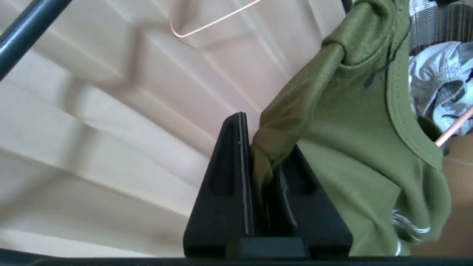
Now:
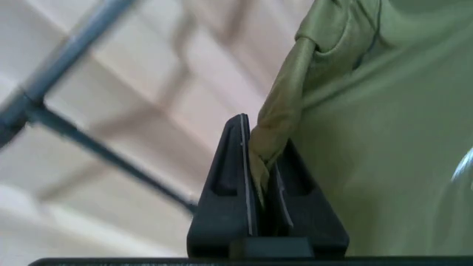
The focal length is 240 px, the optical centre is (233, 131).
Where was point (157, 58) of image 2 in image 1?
[51, 121]
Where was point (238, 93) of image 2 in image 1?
[150, 138]
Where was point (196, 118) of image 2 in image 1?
[114, 170]
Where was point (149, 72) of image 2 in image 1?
[44, 137]
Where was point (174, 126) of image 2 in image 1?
[90, 185]
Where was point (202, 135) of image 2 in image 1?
[125, 185]
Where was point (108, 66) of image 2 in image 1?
out of view
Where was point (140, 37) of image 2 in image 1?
[22, 105]
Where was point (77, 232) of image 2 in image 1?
out of view
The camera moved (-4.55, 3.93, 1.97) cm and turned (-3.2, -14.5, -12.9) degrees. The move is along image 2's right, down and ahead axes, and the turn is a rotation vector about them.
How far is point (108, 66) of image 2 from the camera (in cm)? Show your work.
Same point in image 1: out of view, so can't triangulate
Depth ≈ 42.7 cm
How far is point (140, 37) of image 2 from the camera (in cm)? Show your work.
Same point in image 1: (22, 105)
Lens distortion: small
Without the rotation = (22, 105) rotated by (3.2, 14.5, 12.9) degrees = (120, 63)
Parallax in y = 63 − 37 = 26 px
Pixels from centre = 63 − 131 = -68 px
Depth = (focal length × move down − pixels from centre × move ahead) / parallax = (240 × 3.93 − (-68) × 1.97) / 26 = (943.2 − (-133.96)) / 26 = 1077.16 / 26 = 41.4 cm
